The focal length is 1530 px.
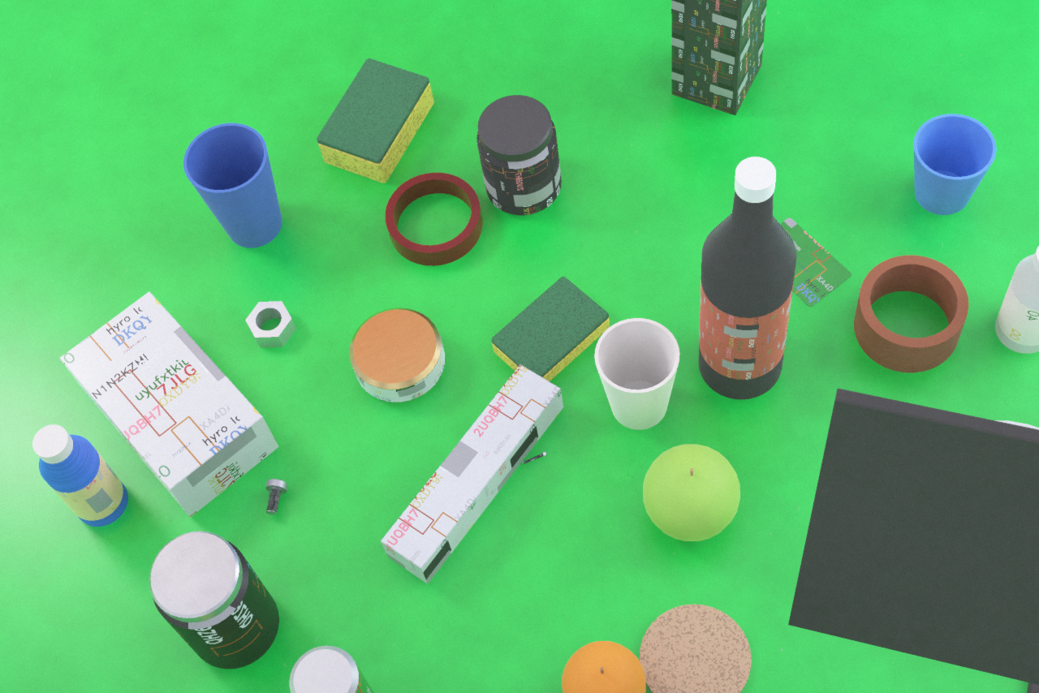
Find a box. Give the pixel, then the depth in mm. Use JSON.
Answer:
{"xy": [472, 474], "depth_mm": 1323}

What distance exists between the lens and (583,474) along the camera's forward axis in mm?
1356

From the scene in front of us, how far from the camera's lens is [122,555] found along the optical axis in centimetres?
135.8

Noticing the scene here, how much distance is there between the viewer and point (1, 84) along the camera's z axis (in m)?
1.632

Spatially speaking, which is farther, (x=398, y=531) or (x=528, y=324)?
(x=528, y=324)

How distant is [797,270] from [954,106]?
248mm

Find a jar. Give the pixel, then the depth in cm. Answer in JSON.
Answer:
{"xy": [213, 600], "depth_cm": 118.8}

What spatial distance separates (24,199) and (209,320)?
10.14 inches

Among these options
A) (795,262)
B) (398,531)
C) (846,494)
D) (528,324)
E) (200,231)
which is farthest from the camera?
(200,231)

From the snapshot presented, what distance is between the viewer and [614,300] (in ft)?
4.719

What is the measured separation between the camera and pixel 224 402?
1.350 m

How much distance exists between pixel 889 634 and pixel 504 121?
0.597m

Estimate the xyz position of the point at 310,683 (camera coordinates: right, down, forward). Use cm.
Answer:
(-15.7, 25.4, 114.9)

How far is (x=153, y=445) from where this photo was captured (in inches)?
52.57

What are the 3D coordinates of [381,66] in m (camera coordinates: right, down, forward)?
(-0.139, -0.283, 1.546)

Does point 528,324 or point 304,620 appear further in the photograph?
point 528,324

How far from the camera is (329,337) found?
1.447 metres

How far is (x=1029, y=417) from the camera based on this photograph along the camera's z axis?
1344 millimetres

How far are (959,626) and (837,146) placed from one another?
59.7 cm
